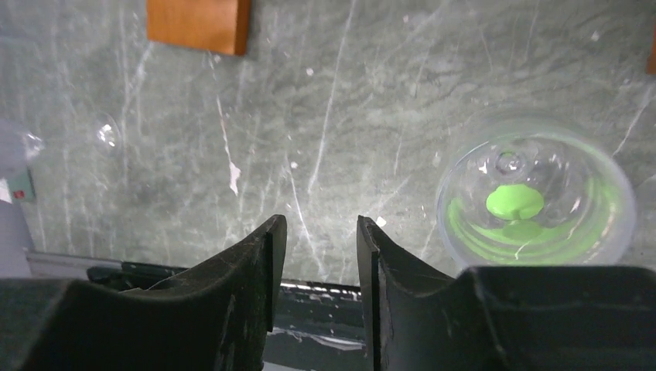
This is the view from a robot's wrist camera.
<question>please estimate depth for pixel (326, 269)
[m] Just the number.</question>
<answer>0.365</answer>
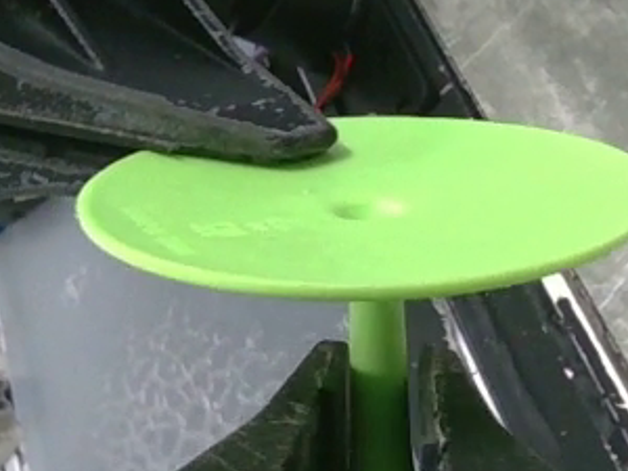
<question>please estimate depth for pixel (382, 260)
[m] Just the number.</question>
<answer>0.102</answer>
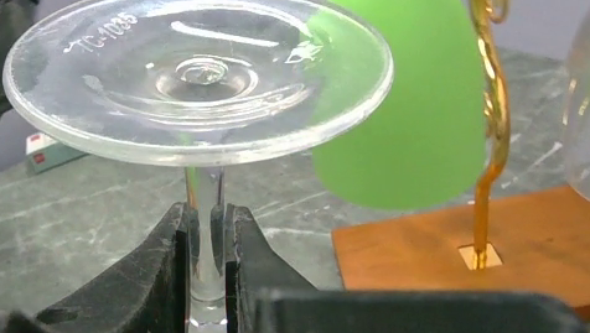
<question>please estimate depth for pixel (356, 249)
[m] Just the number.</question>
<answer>0.455</answer>
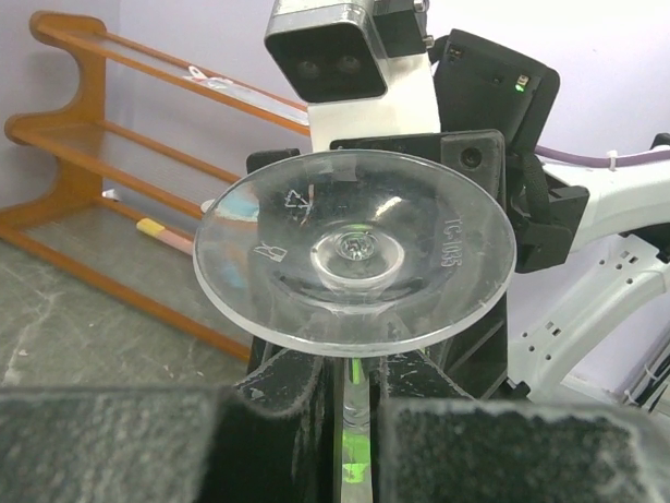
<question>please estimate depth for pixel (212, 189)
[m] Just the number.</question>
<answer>0.683</answer>
